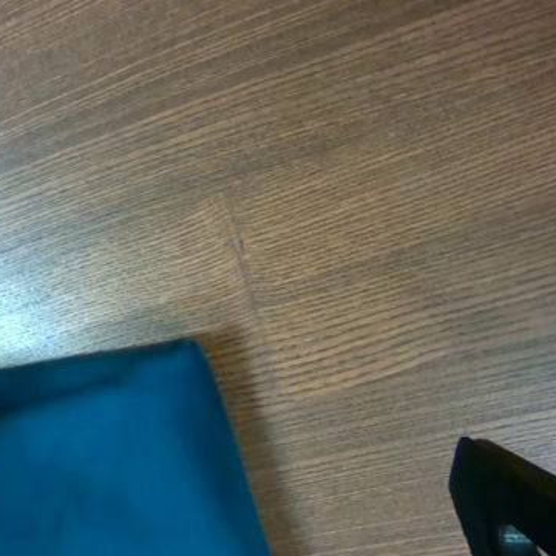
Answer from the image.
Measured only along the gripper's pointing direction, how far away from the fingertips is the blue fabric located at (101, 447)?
Approx. 10.4 cm.
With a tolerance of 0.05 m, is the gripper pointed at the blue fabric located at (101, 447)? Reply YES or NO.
NO
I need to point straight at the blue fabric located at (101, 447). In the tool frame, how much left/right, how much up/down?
Left by 5.6 cm; down by 9.5 cm.
